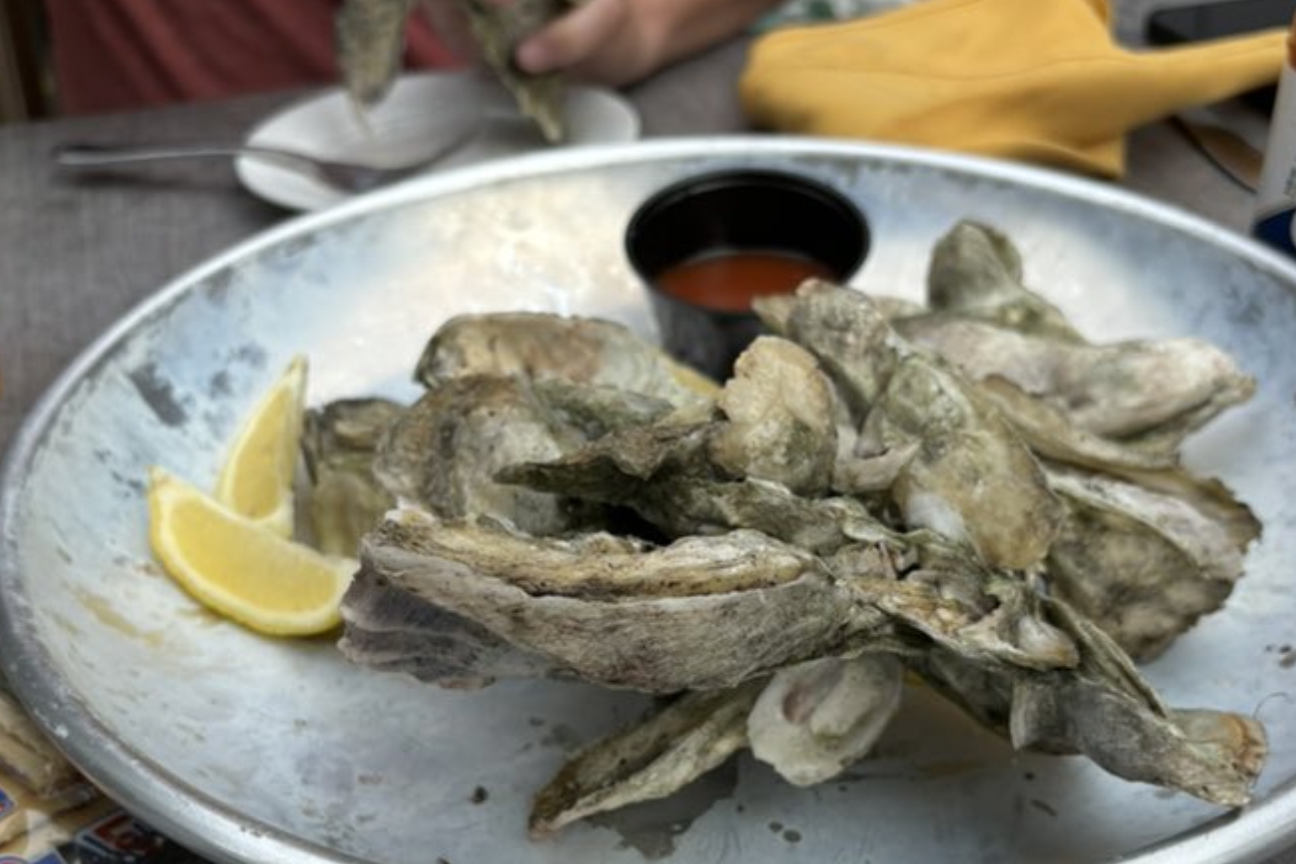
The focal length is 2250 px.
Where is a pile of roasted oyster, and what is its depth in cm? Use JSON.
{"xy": [803, 531], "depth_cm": 61.8}
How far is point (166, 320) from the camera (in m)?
0.780
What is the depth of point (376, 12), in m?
0.915
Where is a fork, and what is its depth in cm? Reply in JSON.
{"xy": [274, 152], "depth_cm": 93.7}
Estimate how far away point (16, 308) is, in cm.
89.4
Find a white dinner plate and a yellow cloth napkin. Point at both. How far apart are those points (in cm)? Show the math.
White dinner plate: pixel (416, 124), depth ~ 97.4 cm
Yellow cloth napkin: pixel (999, 70), depth ~ 92.7 cm
Offset in the image plane ~ 24.4 cm
Depth offset = 97.4 - 92.7 = 4.7 cm
Straight-line distance = sqrt(offset in the image plane**2 + depth offset**2) = sqrt(24.4**2 + 4.7**2) = 24.8 cm
